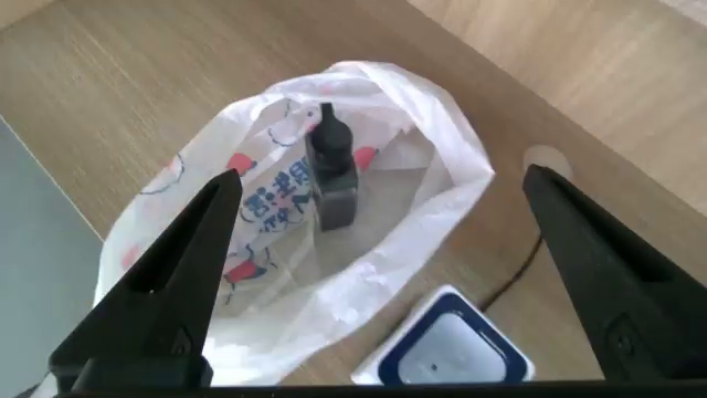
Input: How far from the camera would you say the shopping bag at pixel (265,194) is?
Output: around 36.7 centimetres
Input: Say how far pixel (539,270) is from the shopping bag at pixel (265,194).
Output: around 27.7 centimetres
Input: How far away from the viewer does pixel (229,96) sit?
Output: around 37.8 centimetres
